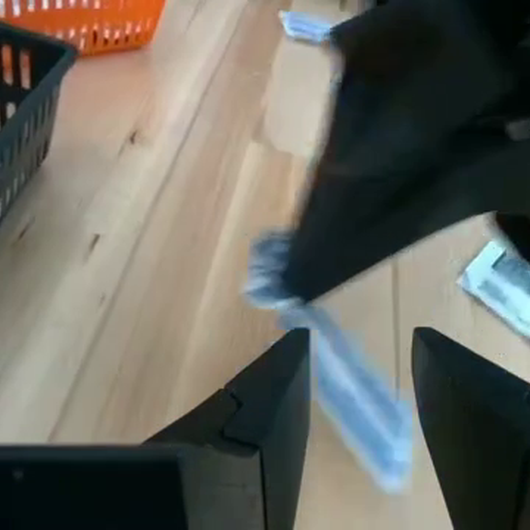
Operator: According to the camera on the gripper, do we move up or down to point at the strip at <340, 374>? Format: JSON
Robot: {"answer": "down"}
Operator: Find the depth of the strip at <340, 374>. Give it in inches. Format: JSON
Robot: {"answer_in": 5.4}
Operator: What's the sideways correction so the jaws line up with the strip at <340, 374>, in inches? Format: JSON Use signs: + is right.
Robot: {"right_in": -0.2}
